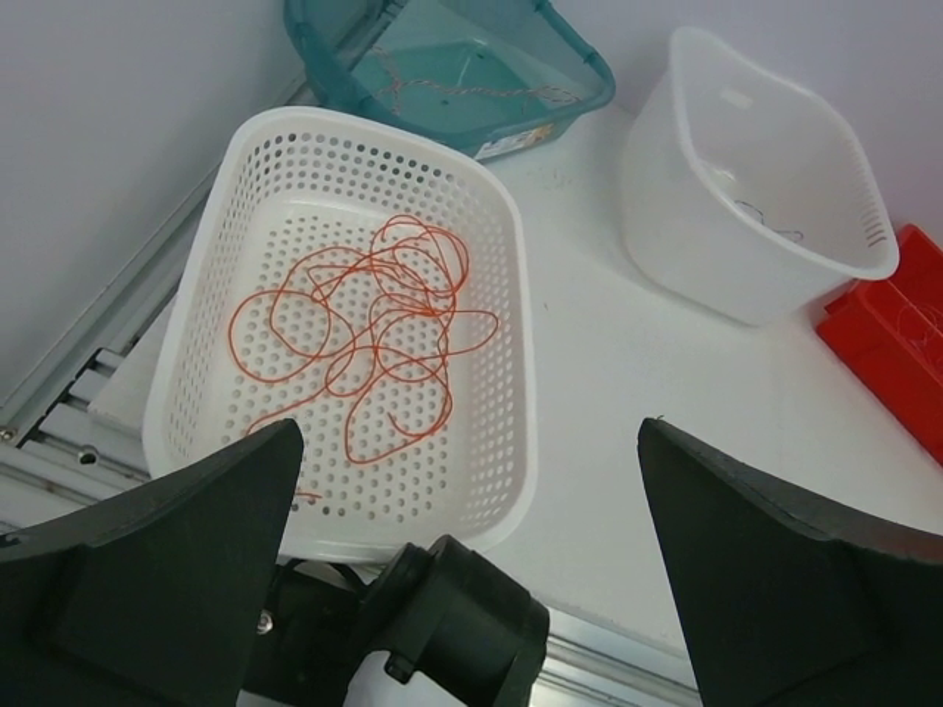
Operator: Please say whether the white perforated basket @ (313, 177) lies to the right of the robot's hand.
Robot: no
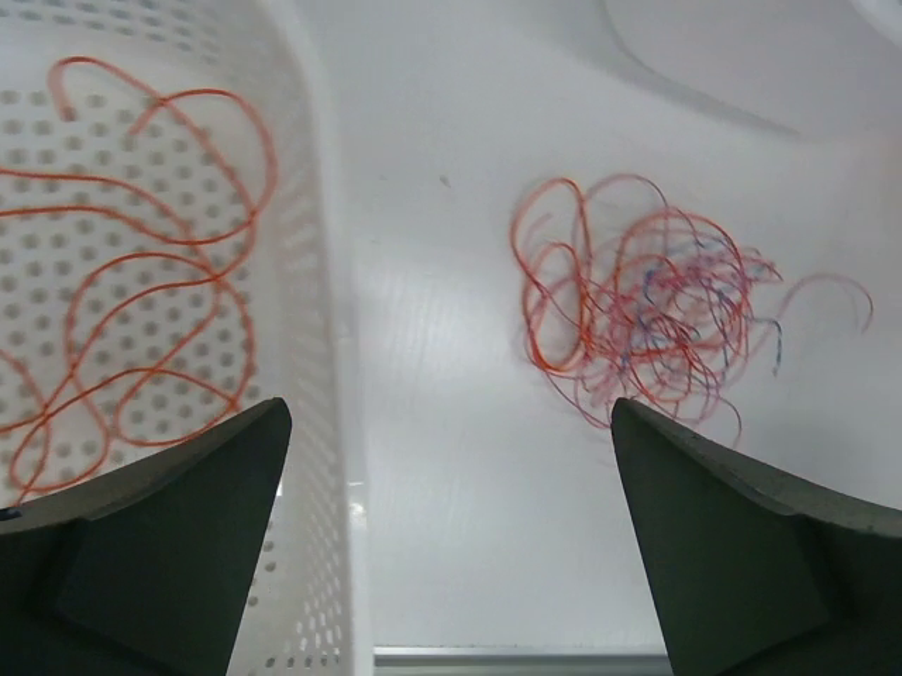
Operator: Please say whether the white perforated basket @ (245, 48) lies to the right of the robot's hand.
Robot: no
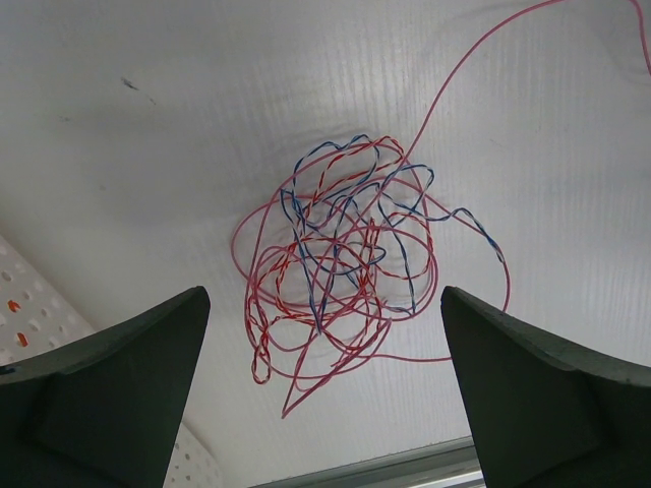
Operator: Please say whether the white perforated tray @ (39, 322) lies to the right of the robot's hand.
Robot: no
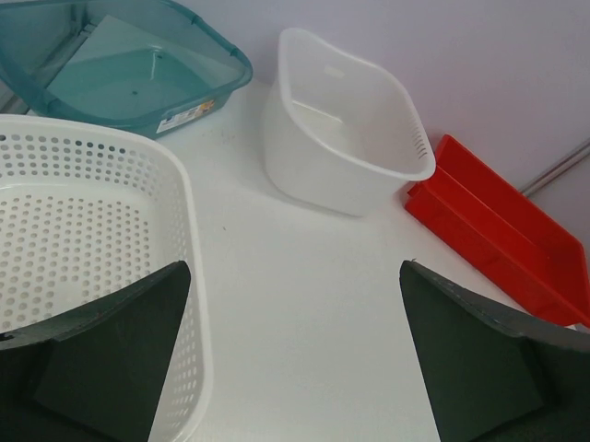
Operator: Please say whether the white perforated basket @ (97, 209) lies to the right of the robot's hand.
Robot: no
